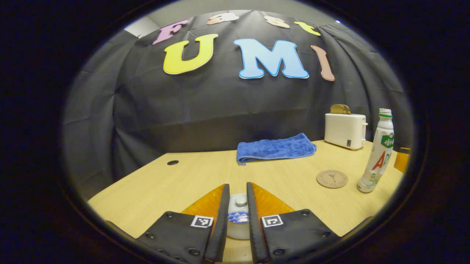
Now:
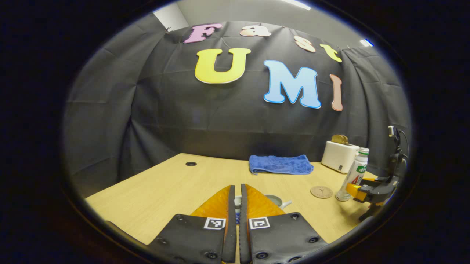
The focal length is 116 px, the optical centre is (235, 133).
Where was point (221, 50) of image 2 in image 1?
[187, 41]
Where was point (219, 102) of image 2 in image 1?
[191, 90]
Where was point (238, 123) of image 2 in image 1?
[216, 108]
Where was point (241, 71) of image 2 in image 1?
[209, 54]
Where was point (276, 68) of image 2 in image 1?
[248, 44]
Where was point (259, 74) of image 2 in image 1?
[230, 55]
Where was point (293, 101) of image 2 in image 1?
[274, 73]
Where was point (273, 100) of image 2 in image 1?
[251, 76]
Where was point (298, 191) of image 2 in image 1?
[301, 180]
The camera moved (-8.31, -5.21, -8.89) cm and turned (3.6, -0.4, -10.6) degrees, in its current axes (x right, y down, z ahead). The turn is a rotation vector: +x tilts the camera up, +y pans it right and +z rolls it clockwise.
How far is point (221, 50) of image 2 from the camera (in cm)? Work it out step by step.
Match in image 1: (187, 41)
Lens distortion: too large to triangulate
Depth by eye ≈ 62.2 cm
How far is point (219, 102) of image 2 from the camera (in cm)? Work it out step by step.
Match in image 1: (191, 90)
Lens distortion: too large to triangulate
Depth by eye ≈ 65.0 cm
